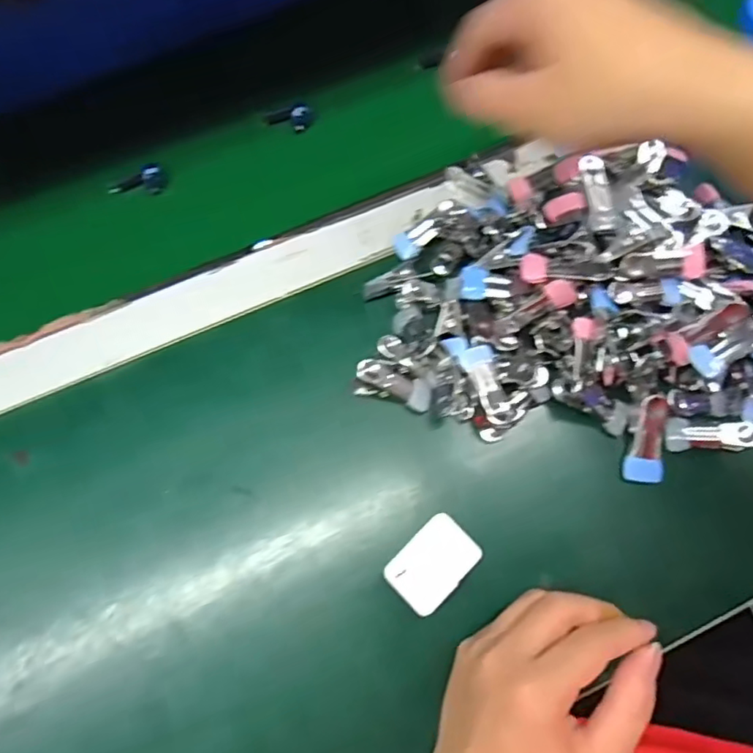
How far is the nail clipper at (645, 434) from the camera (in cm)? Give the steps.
Edges: (648, 397), (641, 484)
Physical size: about 5.4 cm
Apparent size = sqrt((648 - 641)^2 + (484 - 397)^2) = 87 px
Focal length: about 580 px
Depth = focal length * physical size / apparent size = 580 * 5.4 / 87 = 36.0 cm
